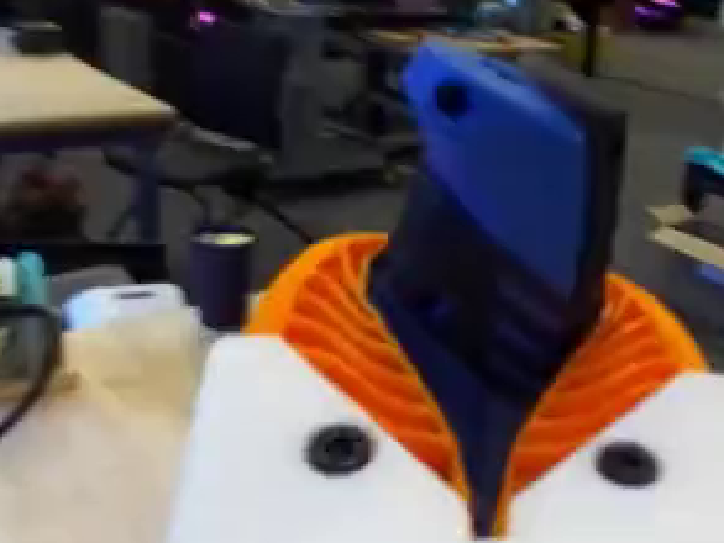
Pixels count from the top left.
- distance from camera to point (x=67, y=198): 9.7 feet.
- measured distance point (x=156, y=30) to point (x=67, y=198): 4.3 feet.
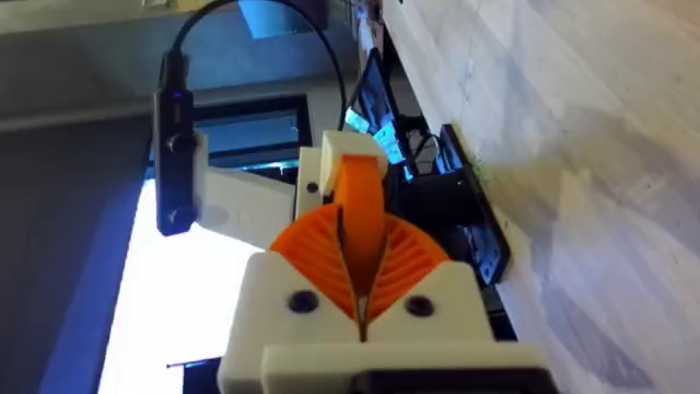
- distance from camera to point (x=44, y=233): 11.0 feet.
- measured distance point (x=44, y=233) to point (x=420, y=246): 13.6 feet.
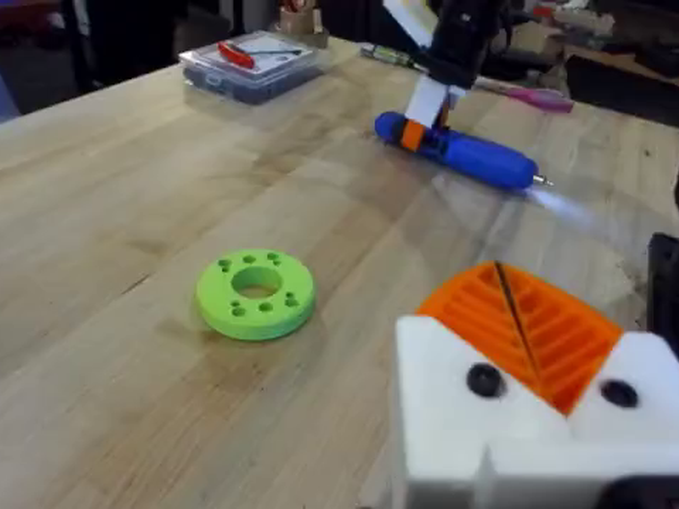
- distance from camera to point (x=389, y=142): 2.1 feet.
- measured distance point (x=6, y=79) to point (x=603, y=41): 9.7 feet.
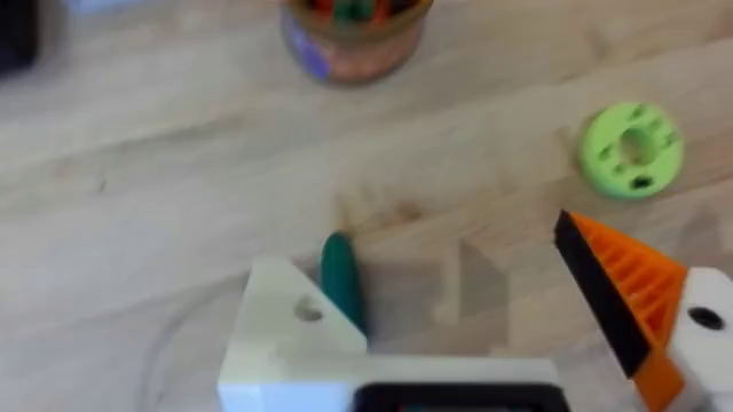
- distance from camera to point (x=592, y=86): 1.4 feet.
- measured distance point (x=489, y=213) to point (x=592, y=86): 0.6 feet.
